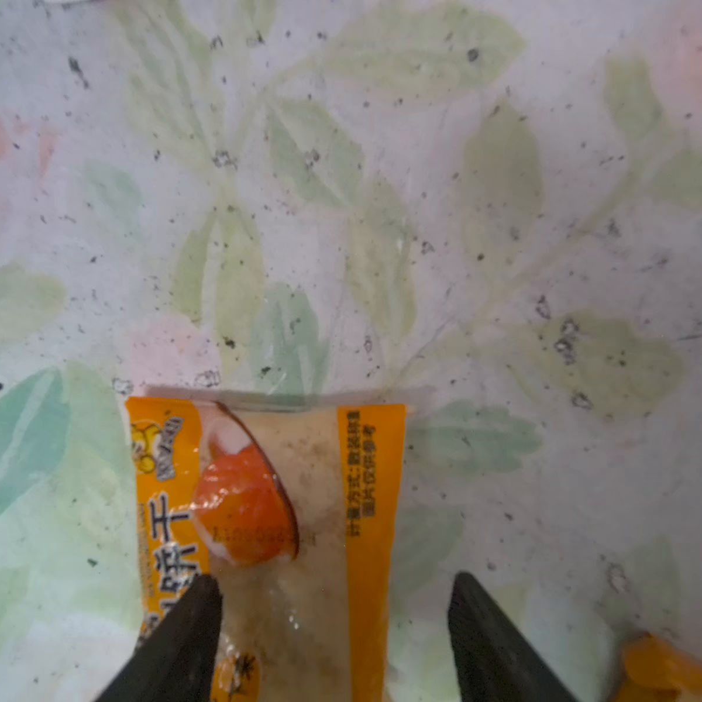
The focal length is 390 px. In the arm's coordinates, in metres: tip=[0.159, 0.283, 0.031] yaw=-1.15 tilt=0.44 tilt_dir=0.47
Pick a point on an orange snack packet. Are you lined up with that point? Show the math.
Orange snack packet: pixel (269, 487)
Where the gripper would land: (328, 588)
Error right in the image ≈ -0.015 m
Error up in the image ≈ 0.023 m
Image right, in the arm's axes = (cos(yaw), sin(yaw)) = (cos(-1.15), sin(-1.15)) = (0.408, -0.913)
Image up, in the arm's axes = (-sin(yaw), cos(yaw)) = (0.913, 0.408)
Move = error right * image right + error up * image up = -0.015 * (0.408, -0.913) + 0.023 * (0.913, 0.408) = (0.015, 0.023) m
Goal = tip + move = (0.159, 0.283) + (0.015, 0.023) = (0.174, 0.306) m
Distance to move = sqrt(0.015^2 + 0.023^2) = 0.027 m
Lined up (within 0.02 m)? 0.027 >= 0.02, so no
